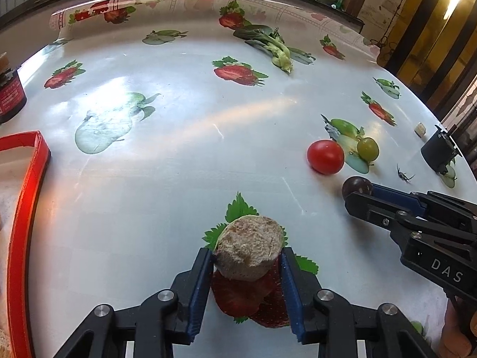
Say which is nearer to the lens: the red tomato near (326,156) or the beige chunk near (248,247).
beige chunk
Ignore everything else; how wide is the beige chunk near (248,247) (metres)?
0.035
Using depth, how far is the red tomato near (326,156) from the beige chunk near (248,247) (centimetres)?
11.2
